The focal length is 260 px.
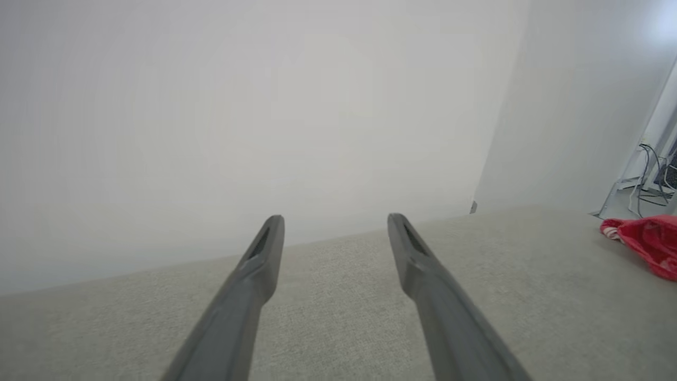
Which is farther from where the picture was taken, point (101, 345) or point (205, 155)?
point (205, 155)

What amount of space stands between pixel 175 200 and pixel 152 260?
0.10 meters

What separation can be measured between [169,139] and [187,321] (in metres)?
0.23

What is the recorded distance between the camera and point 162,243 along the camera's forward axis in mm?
372

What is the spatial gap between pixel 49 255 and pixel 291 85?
384 millimetres

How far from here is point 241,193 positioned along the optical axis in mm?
406

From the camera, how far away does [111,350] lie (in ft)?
0.64

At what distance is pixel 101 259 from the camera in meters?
0.34

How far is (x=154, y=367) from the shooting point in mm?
183

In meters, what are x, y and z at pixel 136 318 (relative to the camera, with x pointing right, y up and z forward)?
(-0.181, -0.122, 0.225)

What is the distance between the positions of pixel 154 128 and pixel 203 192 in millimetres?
105

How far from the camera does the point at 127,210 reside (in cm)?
33.9

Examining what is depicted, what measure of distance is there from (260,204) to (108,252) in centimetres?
21.2

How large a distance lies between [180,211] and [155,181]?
53mm

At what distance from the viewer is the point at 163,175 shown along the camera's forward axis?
0.34m

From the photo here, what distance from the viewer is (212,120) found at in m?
0.35

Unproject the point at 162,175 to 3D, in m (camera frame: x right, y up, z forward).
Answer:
(-0.237, 0.008, 0.345)

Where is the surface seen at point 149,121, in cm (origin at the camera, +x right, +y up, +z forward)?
(-23.4, 7.4, 31.6)

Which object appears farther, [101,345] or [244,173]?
[244,173]

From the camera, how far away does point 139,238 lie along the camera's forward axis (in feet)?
1.17
